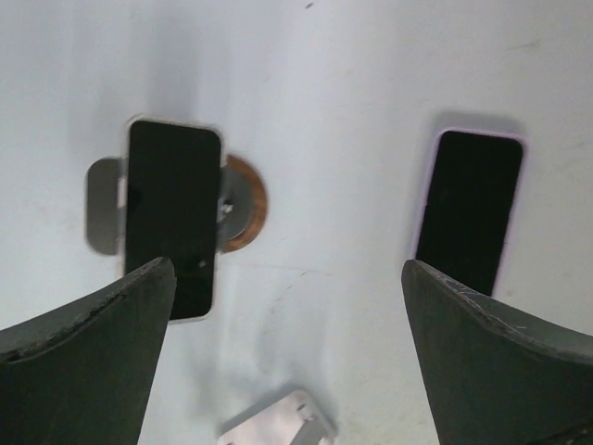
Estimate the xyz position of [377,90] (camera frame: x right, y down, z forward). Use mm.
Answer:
(71, -115, 349)

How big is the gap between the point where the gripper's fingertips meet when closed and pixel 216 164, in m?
0.17

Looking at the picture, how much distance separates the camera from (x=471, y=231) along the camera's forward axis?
34.0cm

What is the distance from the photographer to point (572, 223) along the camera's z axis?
329 mm

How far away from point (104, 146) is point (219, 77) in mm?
138

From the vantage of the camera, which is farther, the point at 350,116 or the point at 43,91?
the point at 43,91

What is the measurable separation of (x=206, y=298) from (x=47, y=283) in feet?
0.74

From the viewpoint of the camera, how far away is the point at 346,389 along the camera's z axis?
1.224 ft

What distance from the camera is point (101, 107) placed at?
39.6 centimetres

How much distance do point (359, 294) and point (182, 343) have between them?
0.604 feet

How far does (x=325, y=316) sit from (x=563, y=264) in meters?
0.21

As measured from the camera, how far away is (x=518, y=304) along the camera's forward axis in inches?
13.43

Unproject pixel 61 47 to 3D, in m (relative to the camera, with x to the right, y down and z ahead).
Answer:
(-0.239, -0.178, 0.398)

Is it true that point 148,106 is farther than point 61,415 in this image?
Yes

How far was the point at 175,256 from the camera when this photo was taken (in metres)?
0.29

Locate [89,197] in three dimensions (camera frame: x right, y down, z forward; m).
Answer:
(-0.138, -0.016, 0.262)

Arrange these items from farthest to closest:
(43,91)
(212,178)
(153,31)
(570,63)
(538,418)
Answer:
(43,91), (153,31), (570,63), (212,178), (538,418)

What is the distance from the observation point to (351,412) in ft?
1.23

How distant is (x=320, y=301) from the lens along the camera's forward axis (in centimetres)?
37.1

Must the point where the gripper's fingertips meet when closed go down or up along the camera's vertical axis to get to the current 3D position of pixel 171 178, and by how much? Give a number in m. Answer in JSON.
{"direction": "up", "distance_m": 0.049}

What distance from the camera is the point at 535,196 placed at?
13.09 inches

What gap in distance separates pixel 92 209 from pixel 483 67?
324 mm

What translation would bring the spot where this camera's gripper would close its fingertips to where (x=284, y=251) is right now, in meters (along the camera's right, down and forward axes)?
(-0.007, 0.009, 0.224)

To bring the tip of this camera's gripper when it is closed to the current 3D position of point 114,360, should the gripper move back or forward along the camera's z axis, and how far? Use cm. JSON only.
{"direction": "back", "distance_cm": 4.8}

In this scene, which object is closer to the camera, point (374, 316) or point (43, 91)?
point (374, 316)

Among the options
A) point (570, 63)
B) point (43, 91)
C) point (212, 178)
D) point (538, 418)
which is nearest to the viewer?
point (538, 418)

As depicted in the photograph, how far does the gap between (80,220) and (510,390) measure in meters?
0.43
